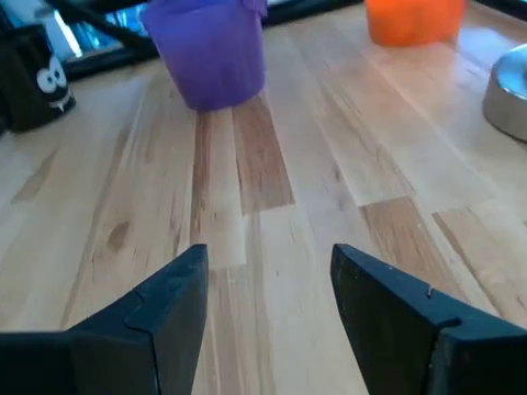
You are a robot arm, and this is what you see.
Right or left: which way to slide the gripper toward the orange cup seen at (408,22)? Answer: right
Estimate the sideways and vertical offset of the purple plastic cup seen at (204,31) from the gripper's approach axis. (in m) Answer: 0.050 metres left, then 0.088 metres up
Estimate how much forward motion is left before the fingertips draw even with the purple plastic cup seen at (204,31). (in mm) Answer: 308 millimetres
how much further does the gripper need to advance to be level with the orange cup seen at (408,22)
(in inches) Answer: 14.9 inches
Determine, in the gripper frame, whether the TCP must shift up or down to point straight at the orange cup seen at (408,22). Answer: up
